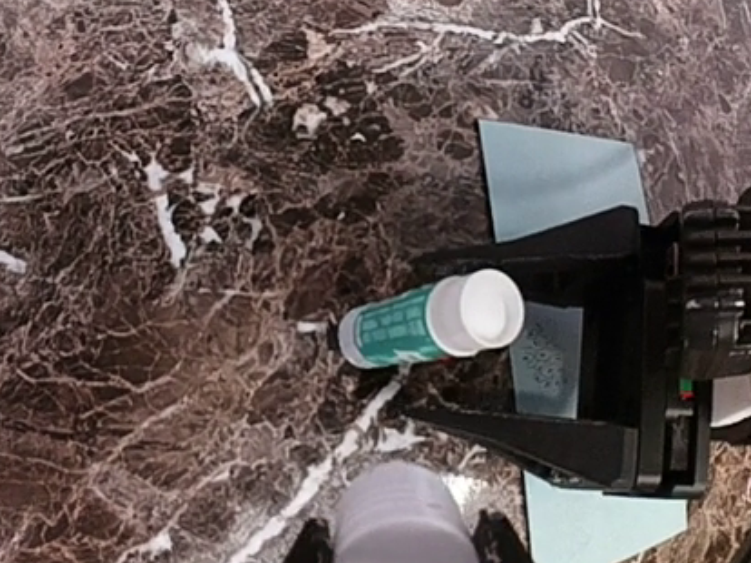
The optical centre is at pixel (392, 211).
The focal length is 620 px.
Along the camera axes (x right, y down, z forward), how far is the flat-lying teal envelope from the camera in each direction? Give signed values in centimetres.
7.5, -1.7, 29.9
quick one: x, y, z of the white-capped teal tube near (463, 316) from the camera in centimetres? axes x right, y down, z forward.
1.9, 2.8, 16.4
